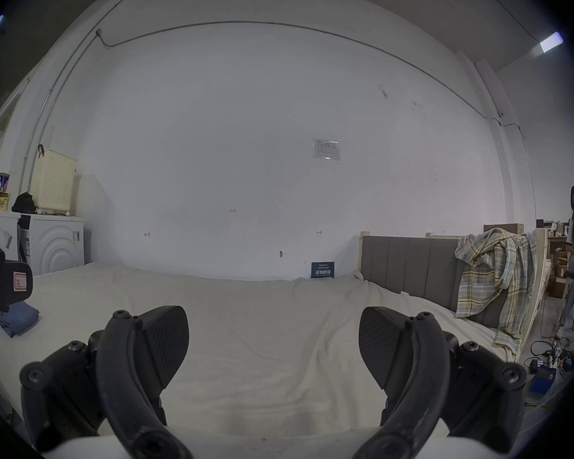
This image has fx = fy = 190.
Which is nearer to us in this shot, point (290, 98) or point (317, 360)?
A. point (317, 360)
B. point (290, 98)
Answer: A
Which is nearer to us in this shot, point (104, 219) or point (393, 155)?
A. point (104, 219)
B. point (393, 155)
Answer: A
Need depth of point (347, 90) from the camera.
A. 314 cm
B. 66 cm
C. 686 cm
D. 144 cm
Answer: D
Quick check: how far is point (290, 98) from point (317, 360)?
A. 169 cm
B. 237 cm
Answer: A
From this vantage point, how far off is point (307, 251)?
A. 135 cm
B. 84 cm
Answer: A
Are the camera and point (373, 139) separated by more than 190 cm?
A. No
B. Yes
Answer: A
Measure how far point (307, 251) and point (393, 155) are from each other.
A. 75 cm
B. 118 cm
Answer: B
